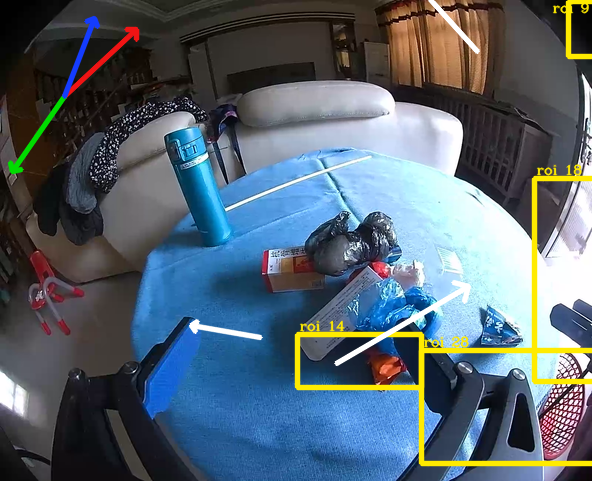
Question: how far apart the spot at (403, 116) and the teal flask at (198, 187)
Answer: About 69.9 centimeters.

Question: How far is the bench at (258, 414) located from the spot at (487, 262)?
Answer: Roughly 42.1 centimeters in a straight line.

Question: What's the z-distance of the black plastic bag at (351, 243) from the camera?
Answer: It's roughly 25.8 centimeters from the lens.

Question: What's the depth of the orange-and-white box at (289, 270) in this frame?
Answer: I'd say 28.4 centimeters.

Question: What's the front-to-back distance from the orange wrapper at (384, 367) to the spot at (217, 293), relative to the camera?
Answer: Estimated 12.5 centimeters.

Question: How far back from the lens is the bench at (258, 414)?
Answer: The camera is 19.3 centimeters from the bench at (258, 414).

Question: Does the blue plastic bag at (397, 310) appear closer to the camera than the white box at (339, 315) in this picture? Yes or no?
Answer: yes

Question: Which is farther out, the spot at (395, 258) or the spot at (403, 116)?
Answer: It's the spot at (403, 116).

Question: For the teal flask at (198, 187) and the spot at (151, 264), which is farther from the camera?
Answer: The spot at (151, 264).

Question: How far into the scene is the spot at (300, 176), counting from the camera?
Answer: 57.7 centimeters or so.

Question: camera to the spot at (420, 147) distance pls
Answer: That's 65.6 centimeters.

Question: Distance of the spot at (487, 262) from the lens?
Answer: 29.4 centimeters.

